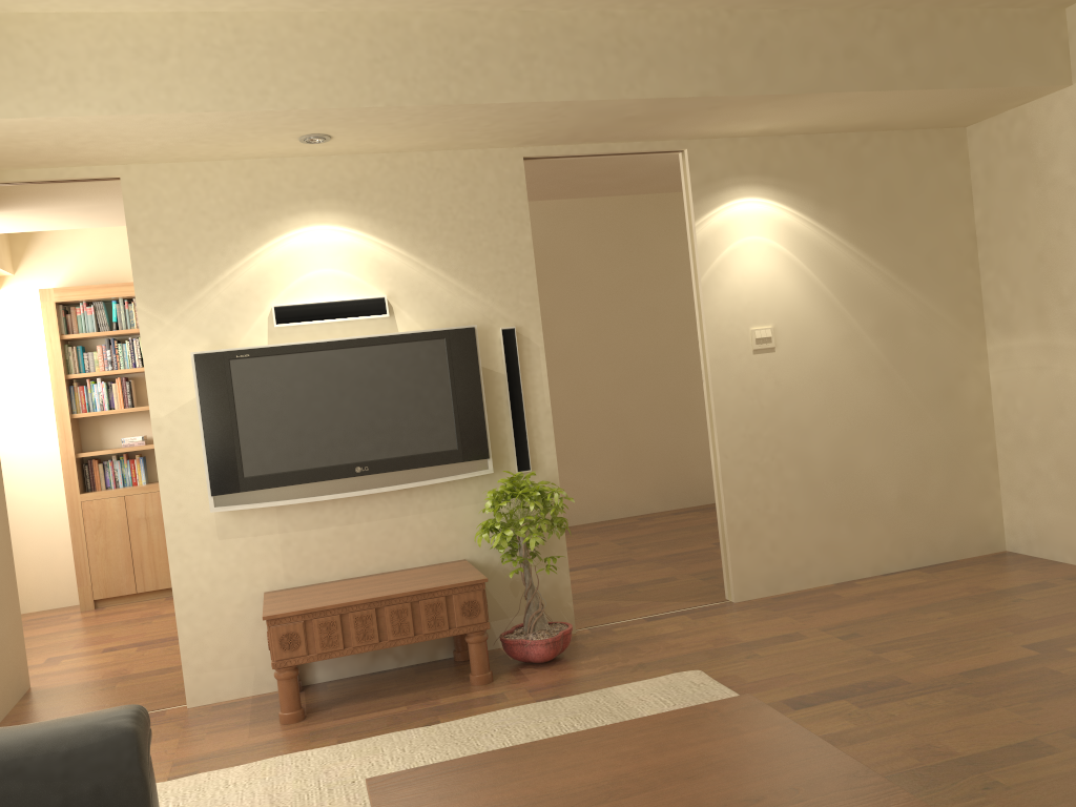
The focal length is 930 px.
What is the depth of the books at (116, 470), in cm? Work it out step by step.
Endpoints: (115, 455), (118, 488)
True span ≈ 25.9 cm
Span in pixels = sqrt((118 - 115)^2 + (488 - 455)^2) = 33 px
Depth = focal length * true span / span in pixels = 930 * 25.9 / 33 = 729.9 cm
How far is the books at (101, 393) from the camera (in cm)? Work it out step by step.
Endpoints: (103, 381), (101, 411)
True span ≈ 23.4 cm
Span in pixels = sqrt((103 - 101)^2 + (411 - 381)^2) = 30 px
Depth = focal length * true span / span in pixels = 930 * 23.4 / 30 = 725.4 cm
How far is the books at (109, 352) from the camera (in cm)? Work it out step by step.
Endpoints: (108, 338), (109, 370)
True span ≈ 25.1 cm
Span in pixels = sqrt((109 - 108)^2 + (370 - 338)^2) = 32 px
Depth = focal length * true span / span in pixels = 930 * 25.1 / 32 = 729.5 cm
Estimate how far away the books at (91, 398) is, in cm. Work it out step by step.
Endpoints: (90, 379), (88, 412)
True span ≈ 25.0 cm
Span in pixels = sqrt((90 - 88)^2 + (412 - 379)^2) = 33 px
Depth = focal length * true span / span in pixels = 930 * 25.0 / 33 = 704.5 cm
